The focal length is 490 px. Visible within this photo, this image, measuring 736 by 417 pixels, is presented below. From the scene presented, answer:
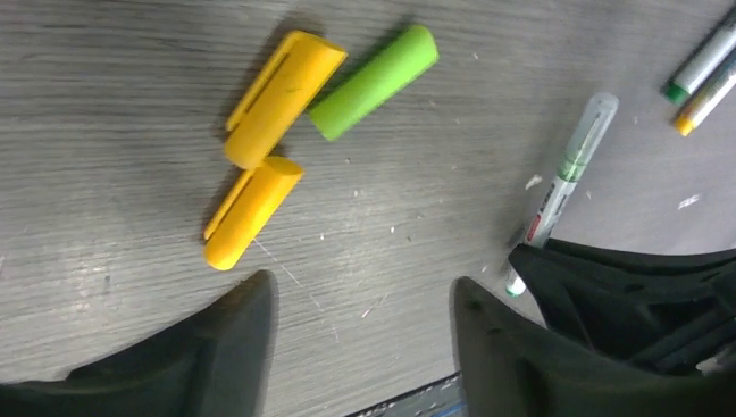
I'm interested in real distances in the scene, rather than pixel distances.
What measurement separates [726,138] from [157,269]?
0.374m

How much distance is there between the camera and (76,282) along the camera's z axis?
0.146m

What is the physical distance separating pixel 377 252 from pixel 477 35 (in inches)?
3.91

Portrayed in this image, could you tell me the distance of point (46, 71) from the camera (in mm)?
106

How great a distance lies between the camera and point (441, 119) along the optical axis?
18.0 cm

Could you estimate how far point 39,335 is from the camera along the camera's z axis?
0.499ft

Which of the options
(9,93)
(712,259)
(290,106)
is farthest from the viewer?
(712,259)

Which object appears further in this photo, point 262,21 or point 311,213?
point 311,213

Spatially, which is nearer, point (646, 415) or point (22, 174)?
point (646, 415)

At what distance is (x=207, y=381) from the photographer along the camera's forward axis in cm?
8.5

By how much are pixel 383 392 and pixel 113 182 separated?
252 millimetres

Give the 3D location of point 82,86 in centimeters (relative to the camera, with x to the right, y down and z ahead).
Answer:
(-6.5, -2.8, 11.2)

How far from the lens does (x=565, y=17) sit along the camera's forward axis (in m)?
0.178

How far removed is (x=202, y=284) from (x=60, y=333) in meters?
0.046

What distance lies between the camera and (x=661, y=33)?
216mm

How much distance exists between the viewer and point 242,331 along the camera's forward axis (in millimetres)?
109

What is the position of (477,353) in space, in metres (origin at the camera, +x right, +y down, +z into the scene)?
(0.024, 0.032, 0.108)

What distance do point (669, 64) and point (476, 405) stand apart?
0.209 m

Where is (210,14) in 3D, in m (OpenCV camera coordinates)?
(-0.037, -0.046, 0.116)

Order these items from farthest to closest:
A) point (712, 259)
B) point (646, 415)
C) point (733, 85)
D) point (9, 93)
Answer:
point (733, 85)
point (712, 259)
point (9, 93)
point (646, 415)

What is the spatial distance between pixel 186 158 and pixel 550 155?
0.559 feet

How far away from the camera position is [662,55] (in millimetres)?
227

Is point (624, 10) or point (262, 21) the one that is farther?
point (624, 10)
